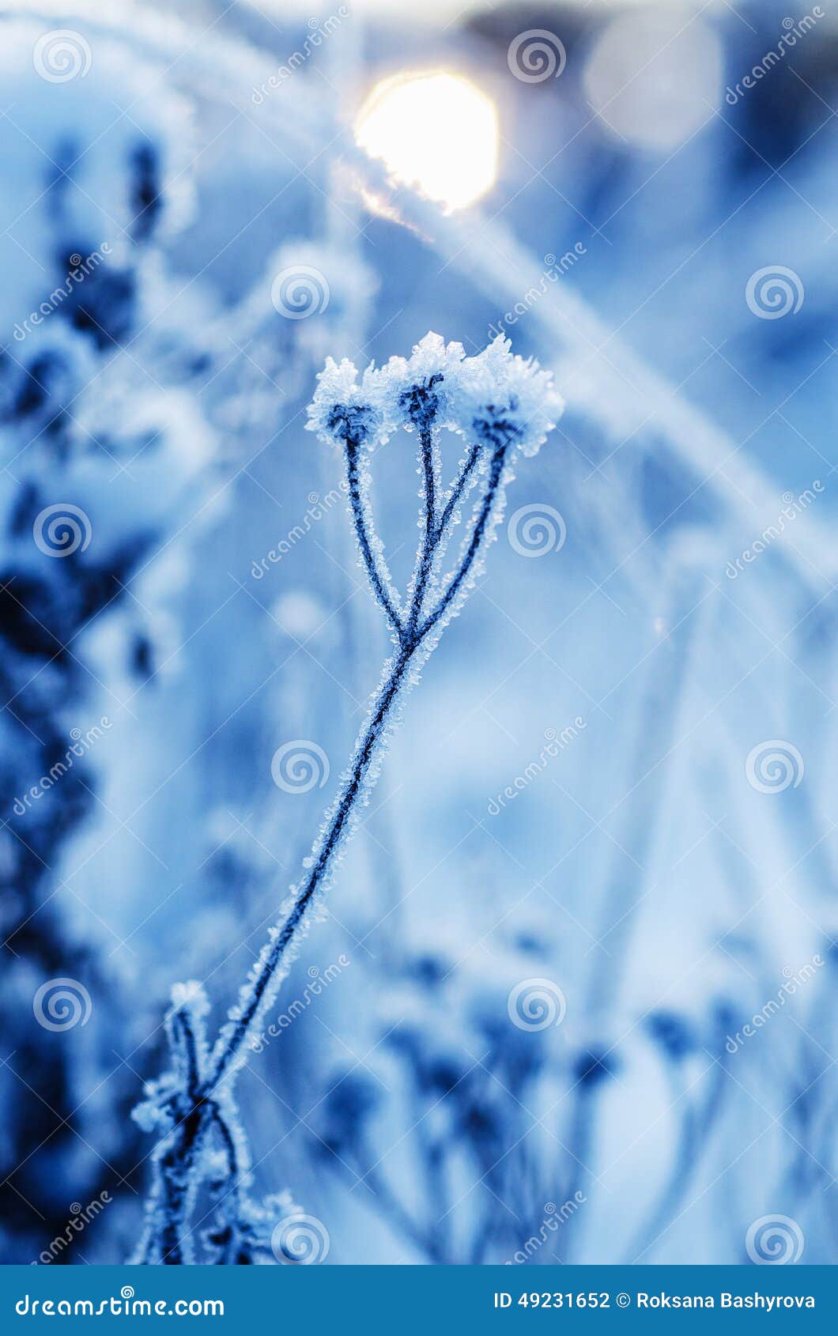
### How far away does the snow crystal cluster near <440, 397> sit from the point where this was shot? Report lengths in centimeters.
Its depth is about 10.6 centimetres.

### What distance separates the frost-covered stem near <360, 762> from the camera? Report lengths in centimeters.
Somewhere near 10.4 centimetres.

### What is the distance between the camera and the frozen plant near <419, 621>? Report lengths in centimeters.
The depth is 10.4 centimetres.

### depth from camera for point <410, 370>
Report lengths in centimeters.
Estimated at 10.6 centimetres.

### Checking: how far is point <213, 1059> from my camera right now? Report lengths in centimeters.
Somewhere near 11.0 centimetres.

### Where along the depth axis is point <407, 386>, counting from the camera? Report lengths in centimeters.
Close to 10.7 centimetres.

